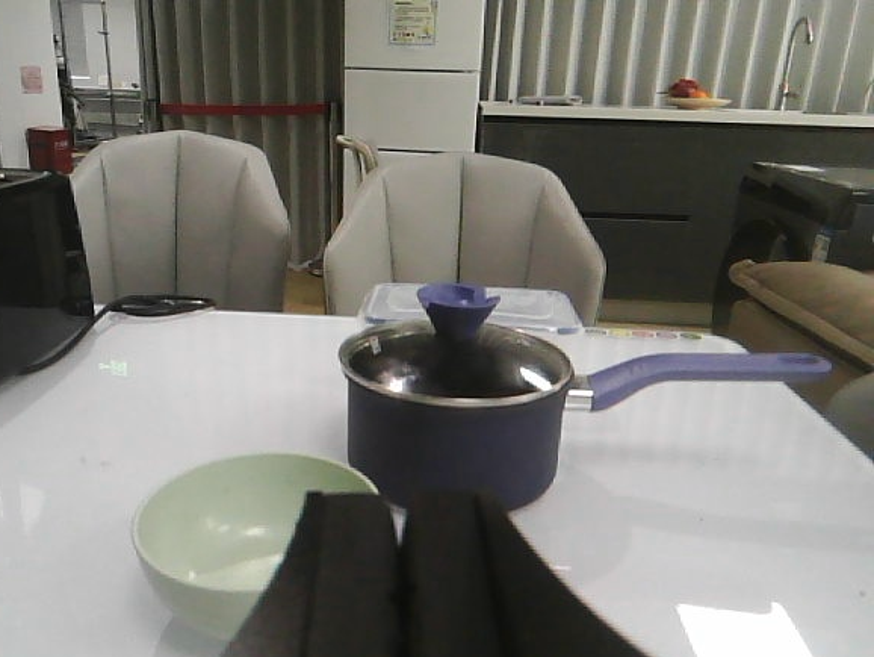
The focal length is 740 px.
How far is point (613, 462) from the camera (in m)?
0.595
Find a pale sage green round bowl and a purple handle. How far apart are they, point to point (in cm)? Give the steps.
Pale sage green round bowl: at (213, 530), depth: about 46.6 cm
Purple handle: at (613, 385), depth: about 53.8 cm
Offset in the image plane: about 28.5 cm
Depth offset = 53.8 - 46.6 = 7.2 cm
Straight-line distance = sqrt(offset in the image plane^2 + depth offset^2) = sqrt(28.5^2 + 7.2^2) = 29.4 cm
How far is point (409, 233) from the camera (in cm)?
134.1
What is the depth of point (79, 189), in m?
1.488
